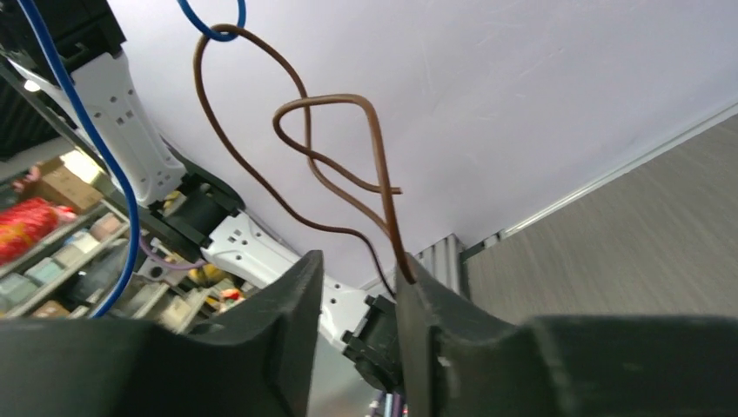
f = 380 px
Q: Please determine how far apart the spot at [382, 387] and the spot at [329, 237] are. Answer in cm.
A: 39.5 cm
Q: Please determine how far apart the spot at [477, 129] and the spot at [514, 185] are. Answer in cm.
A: 12.3 cm
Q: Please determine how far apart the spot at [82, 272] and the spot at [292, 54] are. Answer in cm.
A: 380.2 cm
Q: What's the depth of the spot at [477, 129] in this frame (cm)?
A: 60.4 cm
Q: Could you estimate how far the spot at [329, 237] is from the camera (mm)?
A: 764 mm
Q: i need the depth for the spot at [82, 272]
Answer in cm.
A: 338.0 cm
